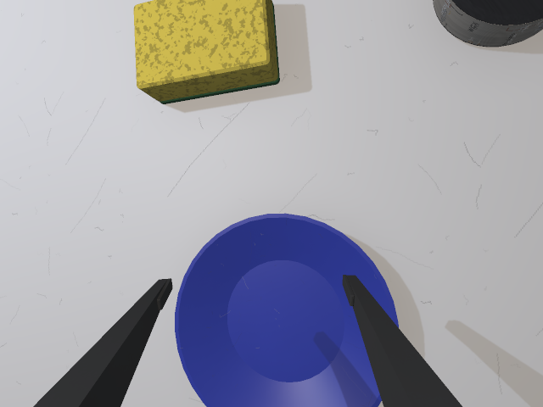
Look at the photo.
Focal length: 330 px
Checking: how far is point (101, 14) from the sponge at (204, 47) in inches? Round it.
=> 6 inches
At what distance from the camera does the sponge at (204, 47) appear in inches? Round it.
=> 10 inches
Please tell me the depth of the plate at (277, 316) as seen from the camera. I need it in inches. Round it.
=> 10 inches
